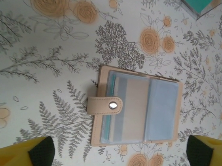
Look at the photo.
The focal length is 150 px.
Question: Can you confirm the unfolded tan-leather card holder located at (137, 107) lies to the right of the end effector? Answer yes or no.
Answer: Yes.

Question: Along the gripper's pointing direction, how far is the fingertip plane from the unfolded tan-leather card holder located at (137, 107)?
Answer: Approximately 116 millimetres.

